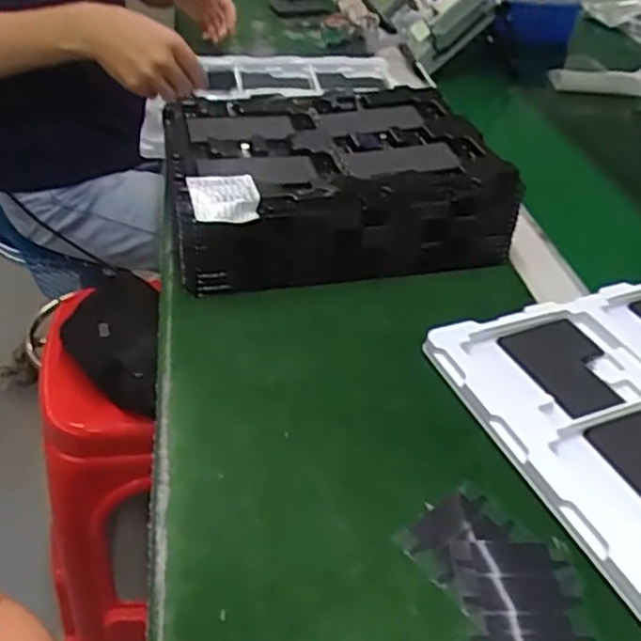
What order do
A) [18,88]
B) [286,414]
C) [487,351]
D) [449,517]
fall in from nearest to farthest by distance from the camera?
[449,517], [286,414], [487,351], [18,88]

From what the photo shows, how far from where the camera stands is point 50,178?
3.435 ft

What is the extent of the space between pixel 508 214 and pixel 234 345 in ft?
0.830

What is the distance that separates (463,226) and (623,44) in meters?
0.912

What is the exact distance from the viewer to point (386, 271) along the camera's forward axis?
0.570 meters

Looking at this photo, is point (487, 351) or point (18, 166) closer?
point (487, 351)

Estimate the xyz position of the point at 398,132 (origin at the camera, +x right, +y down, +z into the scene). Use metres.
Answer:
(0.072, -0.174, 0.631)

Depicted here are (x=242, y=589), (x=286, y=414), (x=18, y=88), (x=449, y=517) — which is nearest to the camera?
(x=242, y=589)

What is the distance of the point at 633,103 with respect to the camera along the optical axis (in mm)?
1014

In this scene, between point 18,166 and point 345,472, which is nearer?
point 345,472

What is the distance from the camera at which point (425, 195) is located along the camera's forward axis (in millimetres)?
535

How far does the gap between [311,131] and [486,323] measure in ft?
0.831

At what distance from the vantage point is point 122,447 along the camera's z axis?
0.792 metres

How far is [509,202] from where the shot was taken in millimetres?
560

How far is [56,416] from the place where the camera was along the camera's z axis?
793 mm

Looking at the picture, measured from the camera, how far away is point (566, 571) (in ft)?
1.206

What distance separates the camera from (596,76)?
99.8cm

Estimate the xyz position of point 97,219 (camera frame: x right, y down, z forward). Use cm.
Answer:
(-34.6, -15.7, 105.4)

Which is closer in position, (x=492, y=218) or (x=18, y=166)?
(x=492, y=218)

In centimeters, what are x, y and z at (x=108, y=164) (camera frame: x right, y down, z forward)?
(-33.4, -24.7, 107.1)

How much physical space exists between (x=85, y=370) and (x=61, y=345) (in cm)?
4.4

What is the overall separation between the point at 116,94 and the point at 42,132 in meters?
0.126

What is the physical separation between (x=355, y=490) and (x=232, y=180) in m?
0.256
